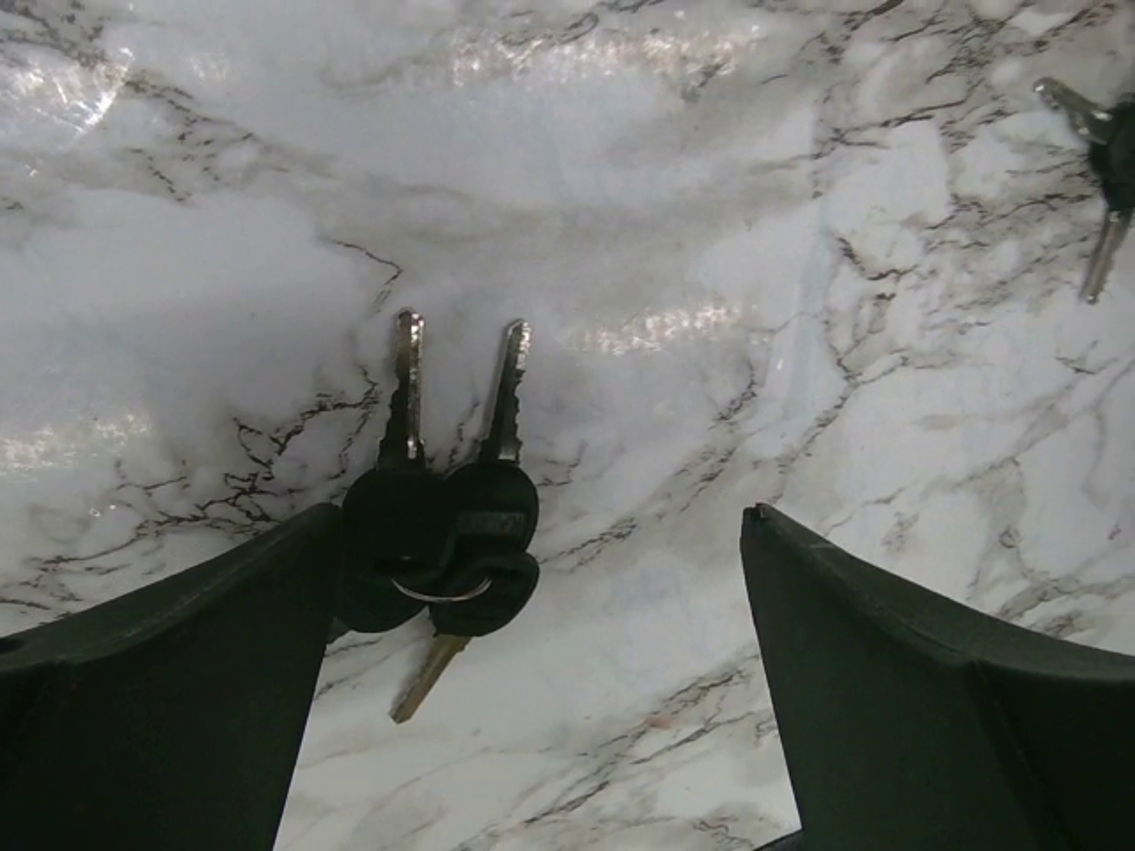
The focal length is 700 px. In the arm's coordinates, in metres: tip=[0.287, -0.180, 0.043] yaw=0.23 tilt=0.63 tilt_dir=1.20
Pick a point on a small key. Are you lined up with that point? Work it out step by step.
Small key: at (509, 571)
Spot straight below the gripper: (507, 476)
Offset right in the picture ≈ -0.002 m
Offset up in the picture ≈ -0.023 m
Picture right, in the arm's axes = (cos(yaw), sin(yaw)) = (cos(0.23), sin(0.23)) = (0.974, 0.228)
Picture up, in the arm's axes = (-sin(yaw), cos(yaw)) = (-0.228, 0.974)
Move = offset right × picture right + offset up × picture up = -0.002 × (0.974, 0.228) + (-0.023) × (-0.228, 0.974) = (0.003, -0.023) m
New position = tip + move = (0.287, -0.180) + (0.003, -0.023) = (0.290, -0.203) m
Distance to move = √(0.003² + (-0.023)²) = 0.023 m
Lined up (within 0.02 m)? 0.023 ≥ 0.02, so no
